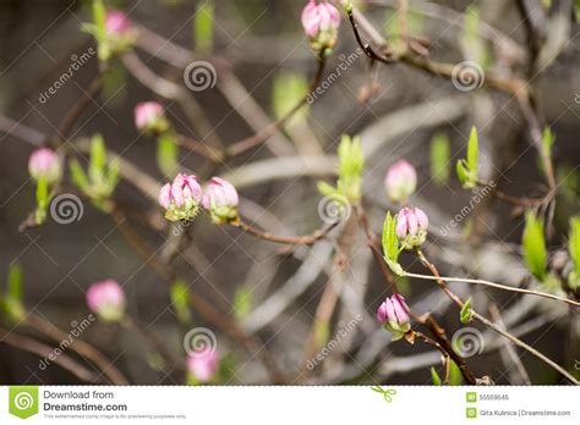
Input: the green leaf sprout on branch at pixel x=469, y=163 how wide
Output: about 0.3 inches
Input: Can you estimate how long the green leaf at pixel x=535, y=246 is?
Output: about 1.1 inches
Input: Length of the green leaf sprout on branch at pixel x=469, y=163 (longest side)?
Output: about 1.1 inches
Input: What's the depth to the green leaf sprout on branch at pixel x=469, y=163?
Output: about 20.8 inches
Input: To grasp the green leaf at pixel x=535, y=246, what opening width is needed?
Output: about 0.4 inches
Input: What distance is the green leaf at pixel x=535, y=246 from the camera at?
Output: about 19.3 inches
